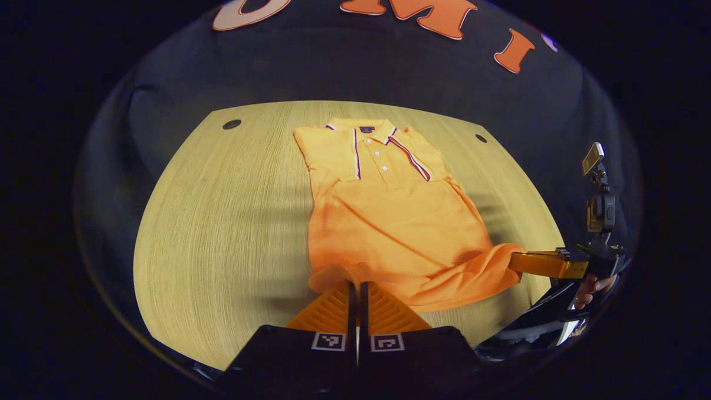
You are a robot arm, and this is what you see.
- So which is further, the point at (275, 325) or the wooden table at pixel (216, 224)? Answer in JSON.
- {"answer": "wooden table at pixel (216, 224)"}
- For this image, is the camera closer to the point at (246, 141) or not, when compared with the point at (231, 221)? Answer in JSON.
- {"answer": false}
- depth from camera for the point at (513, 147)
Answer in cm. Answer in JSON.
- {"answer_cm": 69.8}
